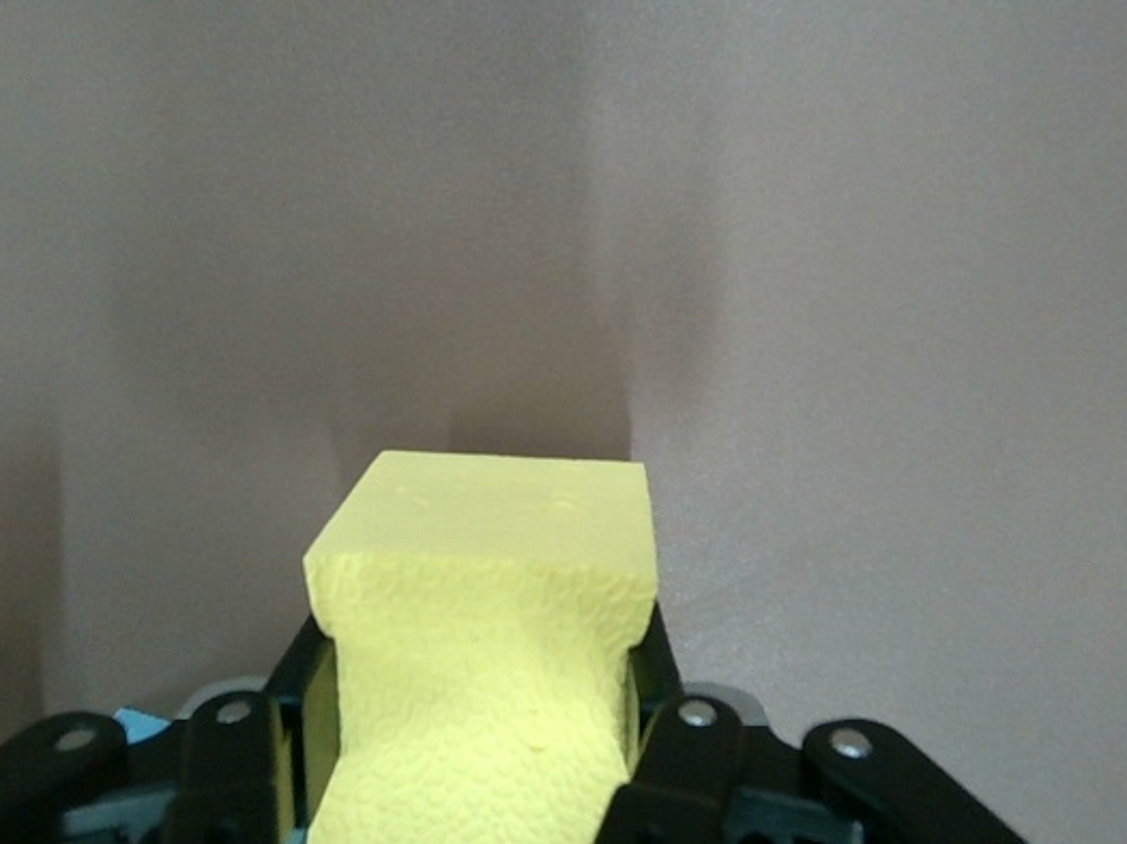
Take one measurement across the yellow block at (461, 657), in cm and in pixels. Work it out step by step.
Actual size ≈ 4.7 cm
Opposite edges: (338, 657), (625, 657)
Apparent size = 625 - 338 = 287 px
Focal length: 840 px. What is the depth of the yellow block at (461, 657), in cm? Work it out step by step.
Depth = focal length * actual size / apparent size = 840 * 4.7 / 287 = 13.8 cm
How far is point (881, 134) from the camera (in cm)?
19.1
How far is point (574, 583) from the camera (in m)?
0.133
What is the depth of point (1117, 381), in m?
0.197
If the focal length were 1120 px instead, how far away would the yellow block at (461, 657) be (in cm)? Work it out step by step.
Depth = focal length * actual size / apparent size = 1120 * 4.7 / 287 = 18.3 cm
